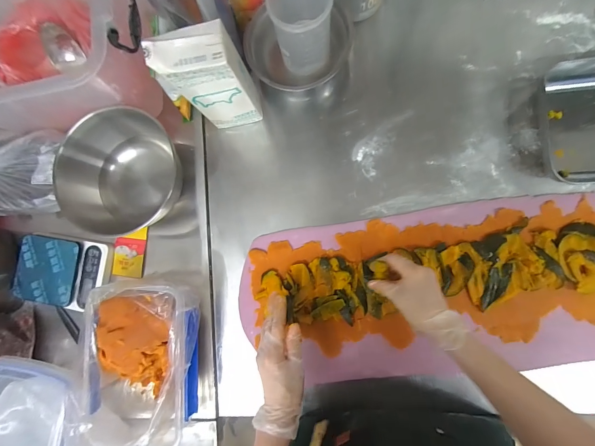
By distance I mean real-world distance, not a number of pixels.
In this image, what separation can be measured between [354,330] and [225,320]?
0.949 feet

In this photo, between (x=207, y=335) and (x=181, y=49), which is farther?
(x=207, y=335)

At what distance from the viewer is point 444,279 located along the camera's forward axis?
0.477 metres

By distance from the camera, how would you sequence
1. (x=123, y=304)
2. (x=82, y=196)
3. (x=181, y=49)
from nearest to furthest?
(x=181, y=49) < (x=123, y=304) < (x=82, y=196)

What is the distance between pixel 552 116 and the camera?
1.590 feet

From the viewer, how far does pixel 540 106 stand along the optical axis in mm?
476

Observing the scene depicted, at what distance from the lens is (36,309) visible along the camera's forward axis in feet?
1.912

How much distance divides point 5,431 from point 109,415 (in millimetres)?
148

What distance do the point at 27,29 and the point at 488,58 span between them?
0.863 m

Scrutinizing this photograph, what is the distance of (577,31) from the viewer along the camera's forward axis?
0.487 meters

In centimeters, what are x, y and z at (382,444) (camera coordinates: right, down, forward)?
(10.8, 28.3, 36.8)

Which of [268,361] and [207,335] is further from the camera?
[207,335]

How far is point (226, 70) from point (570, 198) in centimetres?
58.2

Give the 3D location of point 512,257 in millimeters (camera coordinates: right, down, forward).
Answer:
(349, 57, 468)

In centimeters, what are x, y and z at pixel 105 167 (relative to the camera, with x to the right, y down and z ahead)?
(-36.1, -10.4, 54.3)

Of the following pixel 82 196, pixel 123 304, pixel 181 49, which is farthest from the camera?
pixel 82 196

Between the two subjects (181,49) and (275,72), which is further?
(275,72)

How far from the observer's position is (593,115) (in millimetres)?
487

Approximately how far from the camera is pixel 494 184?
50.0cm

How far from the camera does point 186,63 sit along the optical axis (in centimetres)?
37.1

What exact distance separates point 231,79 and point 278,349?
15.16 inches

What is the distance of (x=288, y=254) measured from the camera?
526 millimetres

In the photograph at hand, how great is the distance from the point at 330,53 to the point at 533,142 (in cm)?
39.0
